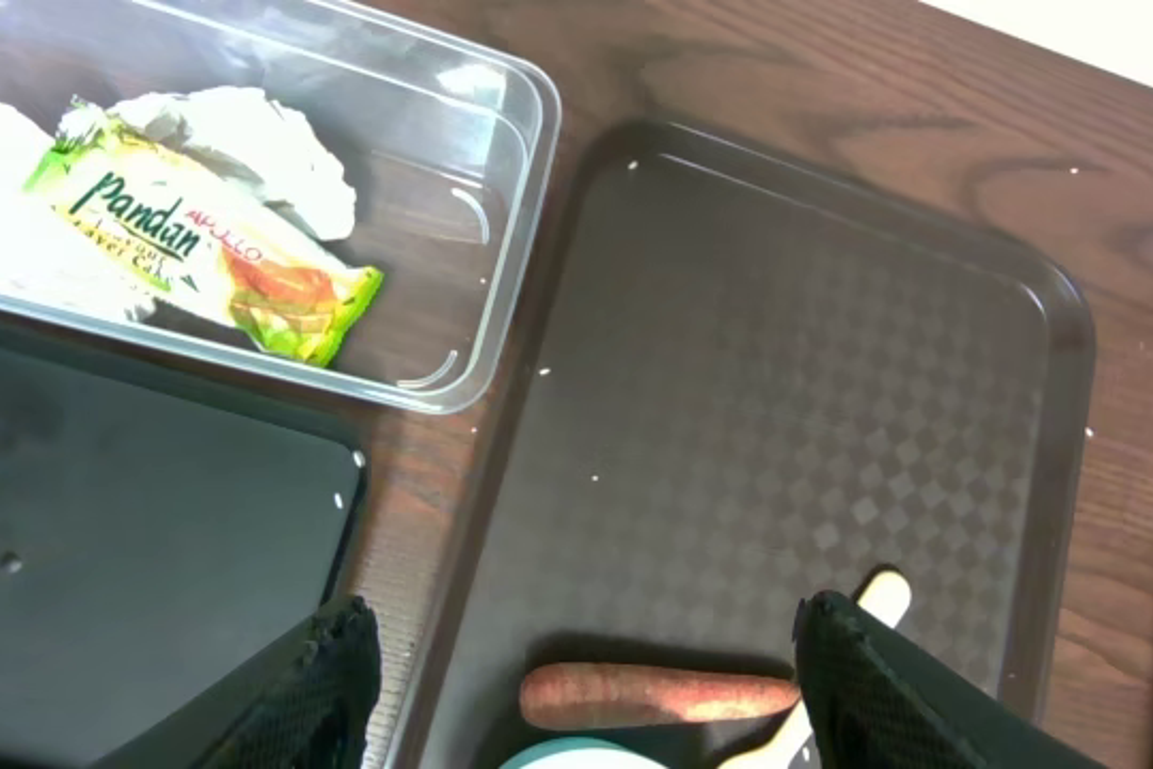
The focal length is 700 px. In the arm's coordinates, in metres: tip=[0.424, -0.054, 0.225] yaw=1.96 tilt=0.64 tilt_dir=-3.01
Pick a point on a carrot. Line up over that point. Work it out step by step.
Carrot: pixel (579, 695)
Going straight down, the gripper lands at: (481, 535)
Offset right in the picture ~ 0.043 m
Offset up in the picture ~ -0.066 m
Picture right, in the arm's axes = (cos(yaw), sin(yaw)) = (cos(1.96), sin(1.96)) = (-0.379, 0.925)
Picture up, in the arm's axes = (-sin(yaw), cos(yaw)) = (-0.925, -0.379)
Move = offset right * picture right + offset up * picture up = 0.043 * (-0.379, 0.925) + (-0.066) * (-0.925, -0.379) = (0.045, 0.065) m
Target = tip + move = (0.424, -0.054) + (0.045, 0.065) = (0.469, 0.011) m
Distance to move = sqrt(0.045**2 + 0.065**2) = 0.079 m
Lined up already (within 0.02 m)? 0.079 >= 0.02, so no
